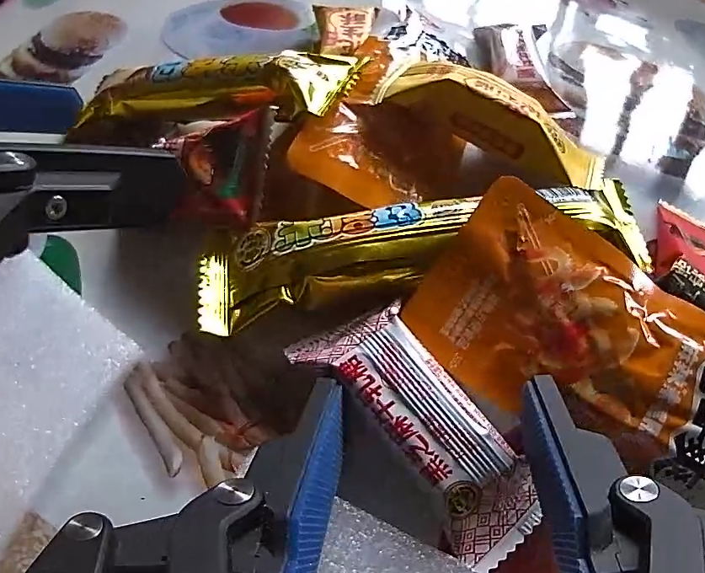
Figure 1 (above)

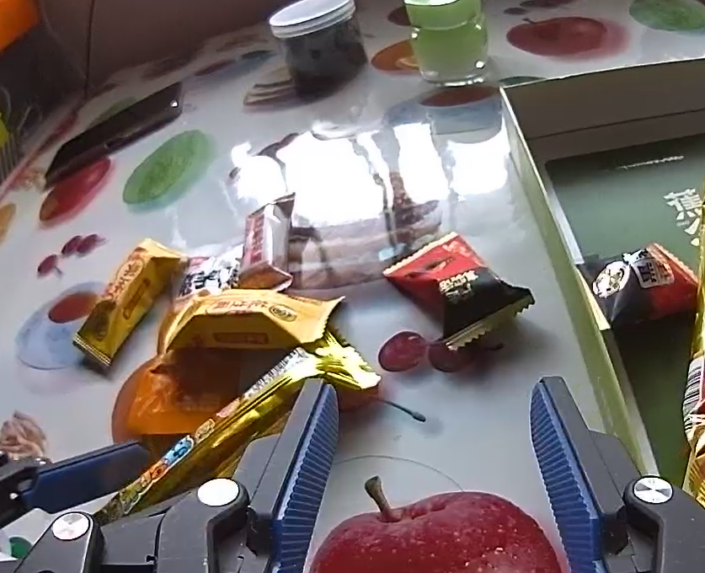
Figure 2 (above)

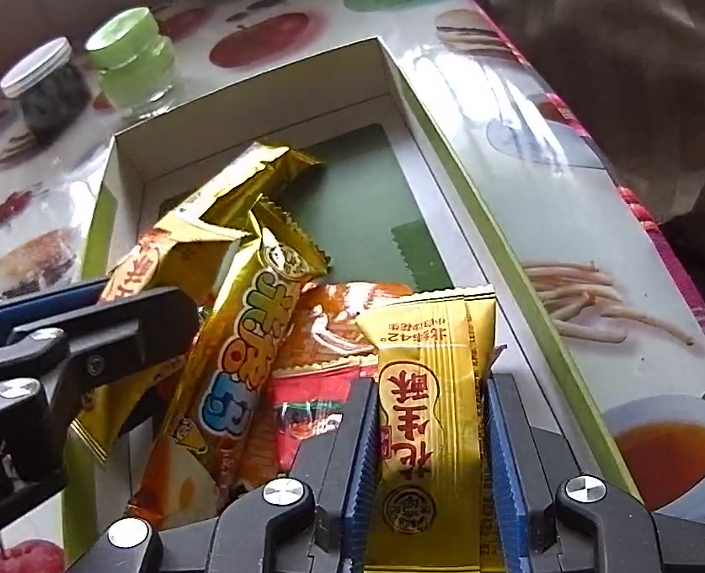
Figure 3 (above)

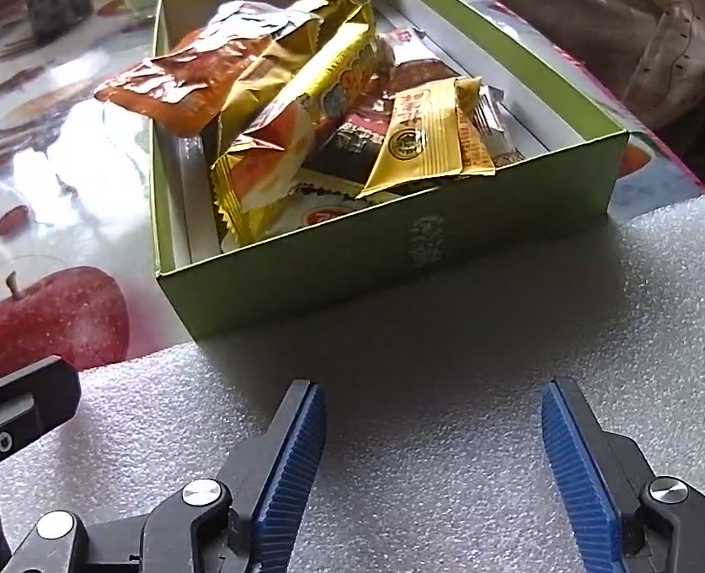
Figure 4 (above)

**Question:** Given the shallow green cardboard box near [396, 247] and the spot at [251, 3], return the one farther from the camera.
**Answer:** the spot at [251, 3]

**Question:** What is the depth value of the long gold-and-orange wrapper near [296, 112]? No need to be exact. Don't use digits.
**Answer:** one hundred sixty-nine millimetres

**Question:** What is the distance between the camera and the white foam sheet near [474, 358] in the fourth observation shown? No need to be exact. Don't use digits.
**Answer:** one hundred thirty-six millimetres

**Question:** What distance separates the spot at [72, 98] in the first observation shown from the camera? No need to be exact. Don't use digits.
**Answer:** one hundred sixty-six millimetres

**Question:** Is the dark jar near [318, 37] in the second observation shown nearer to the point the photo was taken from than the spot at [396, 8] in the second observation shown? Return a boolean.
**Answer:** true

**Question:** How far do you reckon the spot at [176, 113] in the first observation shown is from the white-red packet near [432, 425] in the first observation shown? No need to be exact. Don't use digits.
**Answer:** one hundred forty-four millimetres

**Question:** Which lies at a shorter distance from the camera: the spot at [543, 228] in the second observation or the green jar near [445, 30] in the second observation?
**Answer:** the spot at [543, 228] in the second observation

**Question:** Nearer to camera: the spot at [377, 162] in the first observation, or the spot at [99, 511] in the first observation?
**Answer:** the spot at [99, 511] in the first observation

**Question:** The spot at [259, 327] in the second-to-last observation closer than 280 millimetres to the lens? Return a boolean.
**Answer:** true

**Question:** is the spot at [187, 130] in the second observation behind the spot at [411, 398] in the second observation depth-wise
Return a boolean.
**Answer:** true

